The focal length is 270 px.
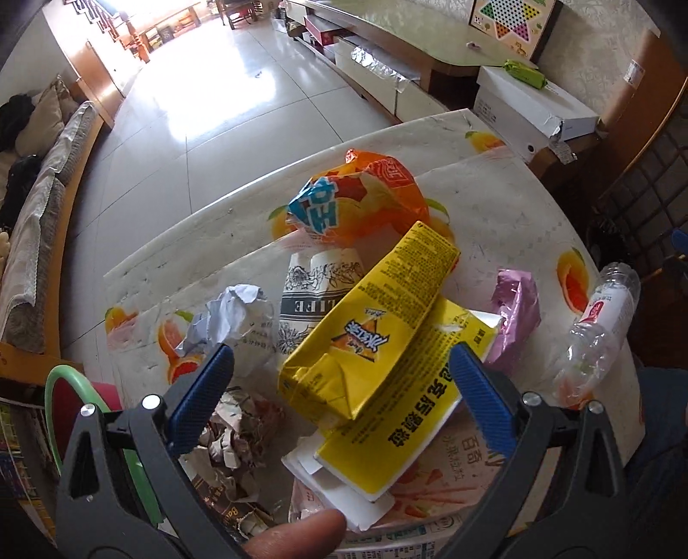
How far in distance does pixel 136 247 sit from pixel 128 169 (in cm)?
58.7

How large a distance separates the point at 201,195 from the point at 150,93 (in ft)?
5.434

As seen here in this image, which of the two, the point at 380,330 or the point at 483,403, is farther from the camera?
the point at 380,330

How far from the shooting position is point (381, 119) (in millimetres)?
906

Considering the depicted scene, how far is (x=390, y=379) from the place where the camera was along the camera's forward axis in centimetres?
11.3

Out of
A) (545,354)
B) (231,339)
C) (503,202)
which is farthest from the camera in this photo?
(503,202)

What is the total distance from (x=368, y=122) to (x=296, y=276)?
0.935m

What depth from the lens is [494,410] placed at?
0.217 feet

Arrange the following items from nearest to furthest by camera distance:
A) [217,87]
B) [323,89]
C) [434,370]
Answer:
1. [434,370]
2. [323,89]
3. [217,87]

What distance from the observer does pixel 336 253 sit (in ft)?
0.572

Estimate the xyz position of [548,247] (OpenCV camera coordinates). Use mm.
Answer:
(209, -23, 209)

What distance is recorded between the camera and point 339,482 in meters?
0.114

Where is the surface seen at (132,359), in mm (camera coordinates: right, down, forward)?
(-218, 93, 198)

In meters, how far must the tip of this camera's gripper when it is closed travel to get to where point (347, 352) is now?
0.025

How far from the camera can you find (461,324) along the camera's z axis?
124 millimetres

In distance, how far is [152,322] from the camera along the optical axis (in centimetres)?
21.2

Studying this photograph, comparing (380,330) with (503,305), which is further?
(503,305)

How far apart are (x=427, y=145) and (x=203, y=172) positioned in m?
0.922

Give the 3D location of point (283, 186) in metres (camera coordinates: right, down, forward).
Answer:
(-0.060, -0.085, 0.254)

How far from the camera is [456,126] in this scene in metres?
0.272

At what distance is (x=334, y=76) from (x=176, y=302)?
1.303m

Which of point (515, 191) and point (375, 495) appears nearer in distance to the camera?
point (375, 495)

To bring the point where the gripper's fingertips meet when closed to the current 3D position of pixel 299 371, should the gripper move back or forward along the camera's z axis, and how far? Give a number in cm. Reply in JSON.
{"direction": "back", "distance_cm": 3.5}

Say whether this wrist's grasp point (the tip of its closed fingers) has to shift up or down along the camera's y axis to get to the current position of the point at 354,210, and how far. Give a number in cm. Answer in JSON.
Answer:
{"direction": "up", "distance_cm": 7.5}

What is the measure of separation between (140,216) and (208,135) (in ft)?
1.525

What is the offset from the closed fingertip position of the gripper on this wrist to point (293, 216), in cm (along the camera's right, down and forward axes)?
(-3.0, -6.8, 2.9)

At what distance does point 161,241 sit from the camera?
0.805 feet
